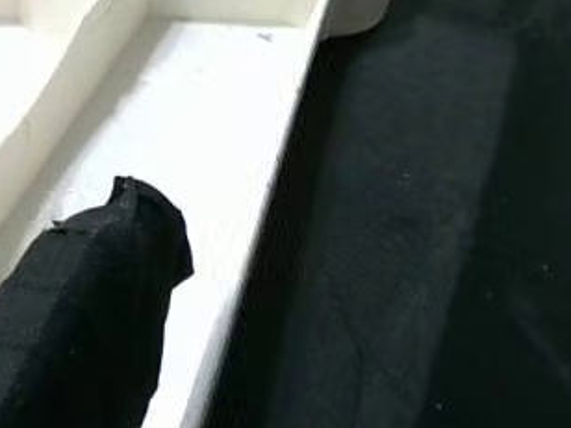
The range from the camera to point (532, 371) is 188 millimeters.
Along the camera's viewing axis, point (38, 17) is 232 millimeters out.
Seen from the camera, point (34, 265) lies at a depth of 79 millimeters.
Comparing point (223, 162) and point (534, 395), the more distant object is point (223, 162).
From the viewpoint of this photo, point (367, 258) is 206 millimeters away.
From the lens, point (73, 6) is about 224 millimeters away.
The estimated distance from point (73, 6) to point (534, 395) is 165 millimeters.
